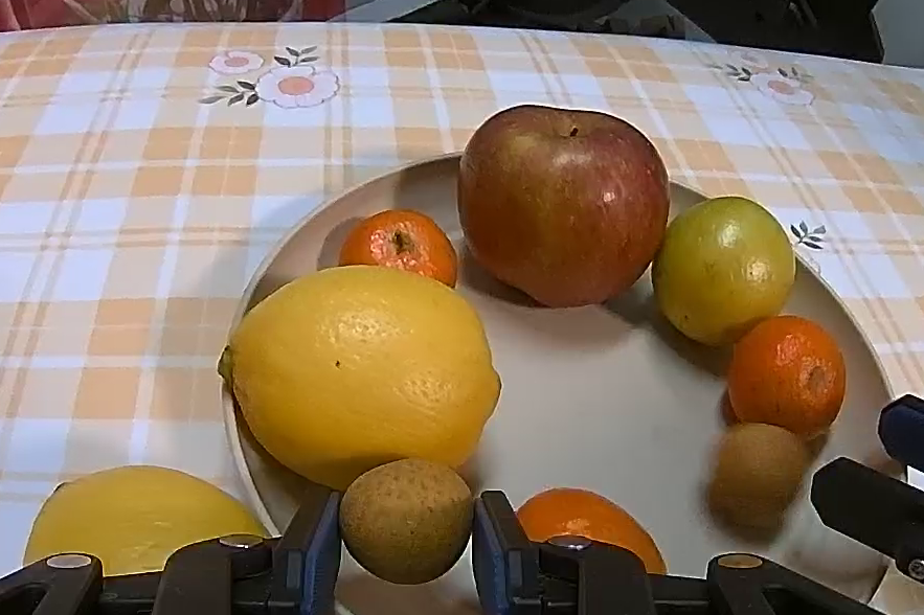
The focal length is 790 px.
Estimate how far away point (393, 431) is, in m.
0.175
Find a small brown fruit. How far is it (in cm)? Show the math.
Pixel: (408, 513)
Edges: (406, 459), (406, 584)
Apparent size = 584 - 459 = 125 px
Actual size ≈ 2.4 cm
Distance = focal length × actual size / apparent size = 790 × 2.4 / 125 = 15.2 cm
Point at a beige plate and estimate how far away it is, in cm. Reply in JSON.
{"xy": [606, 405], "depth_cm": 22.8}
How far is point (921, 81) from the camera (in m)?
0.439
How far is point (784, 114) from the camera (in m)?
0.371
